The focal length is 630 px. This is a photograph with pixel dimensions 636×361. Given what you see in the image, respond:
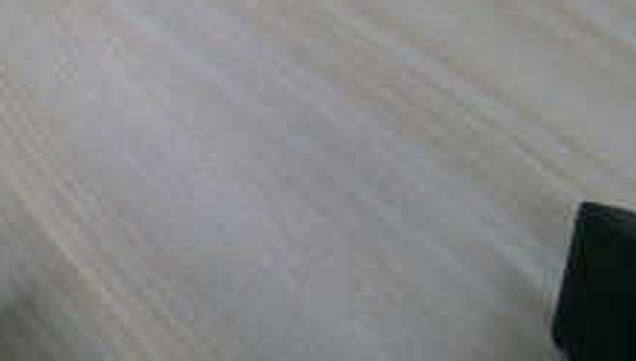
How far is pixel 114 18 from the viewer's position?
0.398 ft

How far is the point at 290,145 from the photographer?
4.48 inches

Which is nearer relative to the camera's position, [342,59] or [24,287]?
[24,287]

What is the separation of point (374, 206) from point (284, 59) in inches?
1.35

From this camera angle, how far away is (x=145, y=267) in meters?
0.10

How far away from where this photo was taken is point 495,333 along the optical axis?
4.10 inches

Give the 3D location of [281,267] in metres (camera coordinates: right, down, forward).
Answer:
(-0.006, 0.014, 0.103)

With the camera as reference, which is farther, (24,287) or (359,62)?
(359,62)

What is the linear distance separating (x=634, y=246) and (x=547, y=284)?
28mm

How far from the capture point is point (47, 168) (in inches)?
4.10

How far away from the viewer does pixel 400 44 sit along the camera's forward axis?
128 mm

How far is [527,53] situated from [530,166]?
0.084ft

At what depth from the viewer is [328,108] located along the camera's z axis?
119mm

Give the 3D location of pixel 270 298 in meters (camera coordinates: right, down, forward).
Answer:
(-0.008, 0.019, 0.100)

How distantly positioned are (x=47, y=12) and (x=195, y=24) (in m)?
0.03

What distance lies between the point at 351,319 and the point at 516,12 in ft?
0.24

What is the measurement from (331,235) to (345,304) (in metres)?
0.01

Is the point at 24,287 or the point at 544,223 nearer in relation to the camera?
the point at 24,287

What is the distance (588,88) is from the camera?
0.426ft

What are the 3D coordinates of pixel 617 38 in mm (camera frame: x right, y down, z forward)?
(58, -28, 137)

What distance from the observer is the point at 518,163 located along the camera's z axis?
11.9 cm
